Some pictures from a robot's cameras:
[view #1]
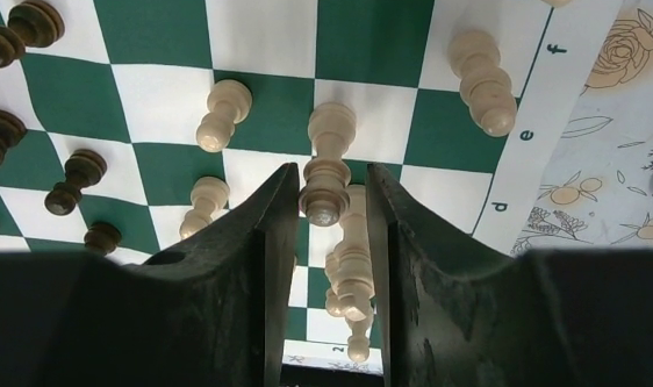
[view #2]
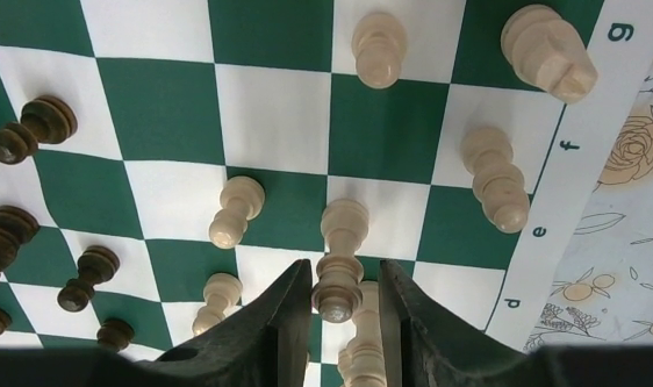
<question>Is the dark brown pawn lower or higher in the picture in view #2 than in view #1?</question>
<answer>lower</answer>
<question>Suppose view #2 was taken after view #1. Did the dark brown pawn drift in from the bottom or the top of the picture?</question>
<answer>the top</answer>
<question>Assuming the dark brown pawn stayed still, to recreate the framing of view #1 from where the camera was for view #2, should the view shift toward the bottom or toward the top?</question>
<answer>toward the bottom</answer>
